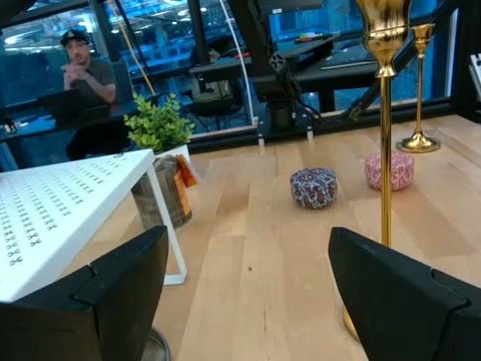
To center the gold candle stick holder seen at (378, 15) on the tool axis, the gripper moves 8.4 cm right and 8.4 cm up.
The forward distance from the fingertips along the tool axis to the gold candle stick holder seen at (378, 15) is 11.6 cm.
